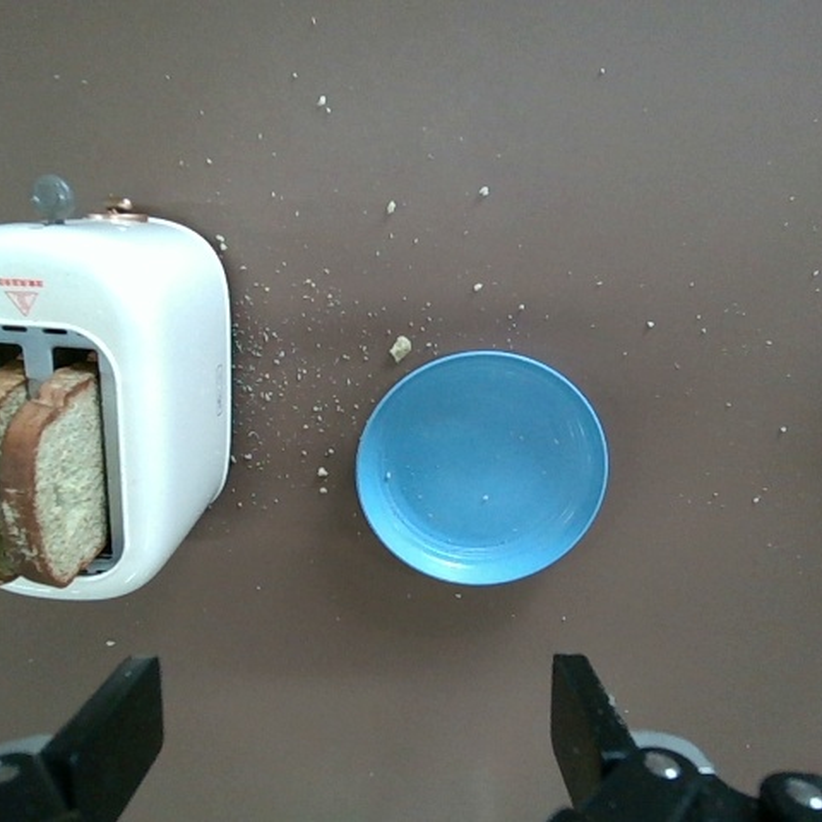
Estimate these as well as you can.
Does the blue plate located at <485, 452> lie closer than 0.82 m to the tips of the claw?
a: No
b: Yes
Answer:
b
How far off is the slice located at <50, 452> from the fingertips in each gripper direction?
a: 0.162 m to the left, 0.031 m down and 0.162 m forward
b: 0.162 m to the right, 0.031 m down and 0.162 m forward
c: 0.162 m to the right, 0.031 m up and 0.162 m forward
d: 0.162 m to the left, 0.031 m up and 0.162 m forward
Answer:
d
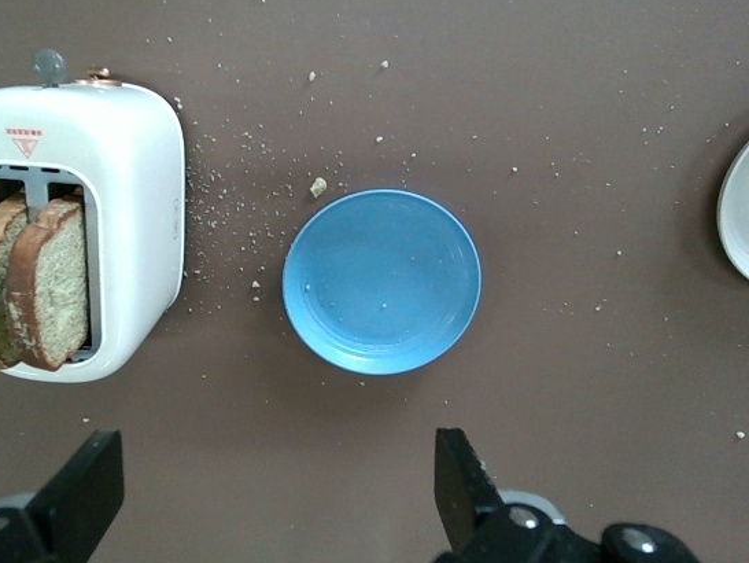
Does the toaster lie closer than 0.4 m to the tips of the claw?
a: No
b: Yes
Answer:
b
How far off is the slice located at <45, 284> from the fingertips in each gripper direction?
a: 0.159 m to the left, 0.018 m up and 0.171 m forward
b: 0.159 m to the right, 0.018 m up and 0.171 m forward
Answer:
a
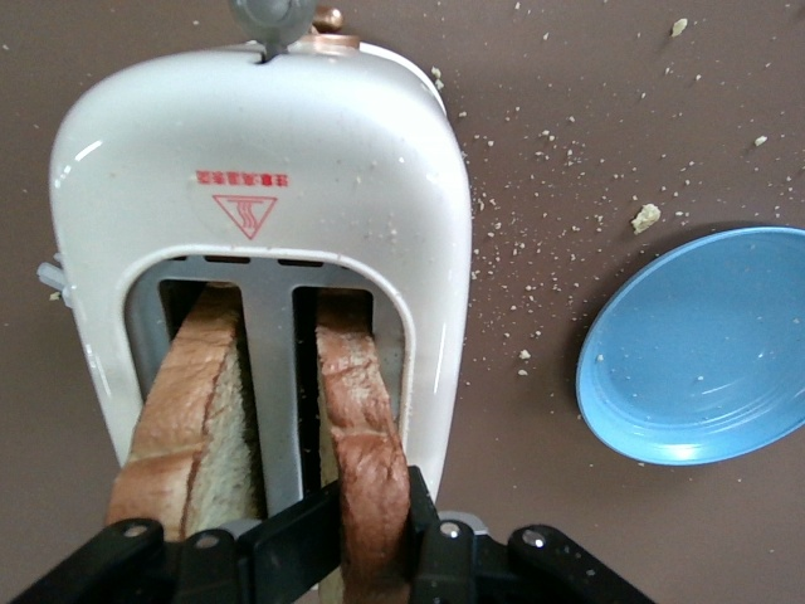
Does the blue plate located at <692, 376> lie closer than 0.4 m to the tips of the claw?
a: Yes
b: No
Answer:
a
